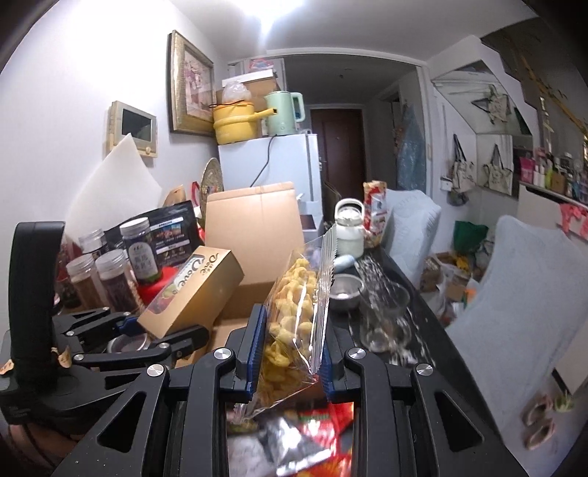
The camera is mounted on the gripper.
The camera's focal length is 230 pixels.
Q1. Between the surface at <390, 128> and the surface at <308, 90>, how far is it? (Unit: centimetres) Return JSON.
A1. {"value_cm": 128}

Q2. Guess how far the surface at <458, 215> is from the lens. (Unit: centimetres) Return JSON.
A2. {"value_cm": 177}

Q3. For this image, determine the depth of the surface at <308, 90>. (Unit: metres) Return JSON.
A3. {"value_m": 2.56}

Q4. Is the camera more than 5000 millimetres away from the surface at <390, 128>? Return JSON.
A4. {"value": false}

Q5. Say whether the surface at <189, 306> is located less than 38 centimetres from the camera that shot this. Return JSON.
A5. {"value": true}

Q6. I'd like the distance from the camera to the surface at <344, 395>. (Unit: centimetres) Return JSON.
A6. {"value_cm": 7}

